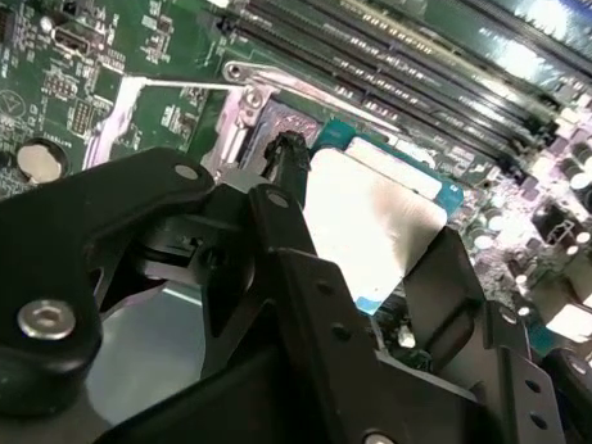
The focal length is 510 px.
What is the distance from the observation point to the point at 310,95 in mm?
221

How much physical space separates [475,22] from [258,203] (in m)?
0.143

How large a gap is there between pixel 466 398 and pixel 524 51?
0.543 ft

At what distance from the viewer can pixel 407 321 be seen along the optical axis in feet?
0.874

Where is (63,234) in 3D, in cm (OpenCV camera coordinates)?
(-3.6, 0.2, 8.0)

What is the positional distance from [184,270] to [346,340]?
0.141 ft

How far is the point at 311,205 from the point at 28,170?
0.163 m

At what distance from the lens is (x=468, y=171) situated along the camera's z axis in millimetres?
235

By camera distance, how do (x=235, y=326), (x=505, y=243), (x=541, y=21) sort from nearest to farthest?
(x=235, y=326)
(x=541, y=21)
(x=505, y=243)

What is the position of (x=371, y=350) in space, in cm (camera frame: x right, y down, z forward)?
(1.2, 2.0, 8.0)

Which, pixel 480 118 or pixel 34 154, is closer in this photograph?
pixel 480 118

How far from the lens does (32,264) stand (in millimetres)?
72

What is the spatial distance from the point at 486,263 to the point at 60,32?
0.220 metres

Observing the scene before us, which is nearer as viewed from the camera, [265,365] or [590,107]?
[265,365]

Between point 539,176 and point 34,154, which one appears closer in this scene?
point 539,176

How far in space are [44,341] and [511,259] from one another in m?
0.241

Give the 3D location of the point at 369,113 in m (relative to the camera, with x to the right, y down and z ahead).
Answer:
(0.032, -0.047, 0.223)

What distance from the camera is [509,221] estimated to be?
0.246m

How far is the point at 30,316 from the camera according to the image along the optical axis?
0.065 m

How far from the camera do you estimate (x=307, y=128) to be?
228 mm

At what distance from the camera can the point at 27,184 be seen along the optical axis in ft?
0.842

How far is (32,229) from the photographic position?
0.257 feet

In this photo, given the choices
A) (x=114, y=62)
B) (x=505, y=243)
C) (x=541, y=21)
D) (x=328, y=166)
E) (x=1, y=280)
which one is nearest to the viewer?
(x=1, y=280)
